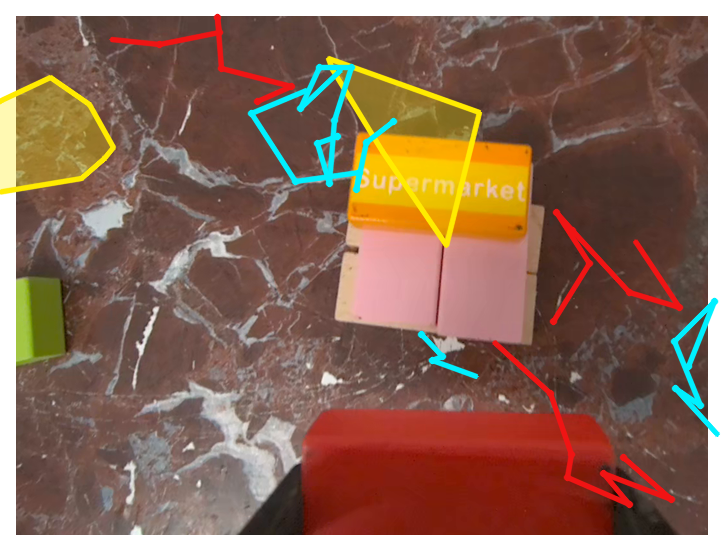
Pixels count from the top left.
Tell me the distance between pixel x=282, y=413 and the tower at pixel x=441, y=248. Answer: 3.7 inches
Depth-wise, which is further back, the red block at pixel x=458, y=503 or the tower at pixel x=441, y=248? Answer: The tower
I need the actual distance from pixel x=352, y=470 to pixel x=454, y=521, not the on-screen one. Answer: 0.9 inches
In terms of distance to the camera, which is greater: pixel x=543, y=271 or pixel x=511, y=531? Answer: Pixel x=543, y=271
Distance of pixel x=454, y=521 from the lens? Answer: 3.4 inches
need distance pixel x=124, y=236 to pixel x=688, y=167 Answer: 9.6 inches
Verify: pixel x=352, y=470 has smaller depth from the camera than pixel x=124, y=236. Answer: Yes
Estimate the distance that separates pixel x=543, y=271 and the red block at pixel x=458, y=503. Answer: 4.3 inches
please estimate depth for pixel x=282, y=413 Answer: 7.6 inches
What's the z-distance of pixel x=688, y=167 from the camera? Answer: 6.1 inches
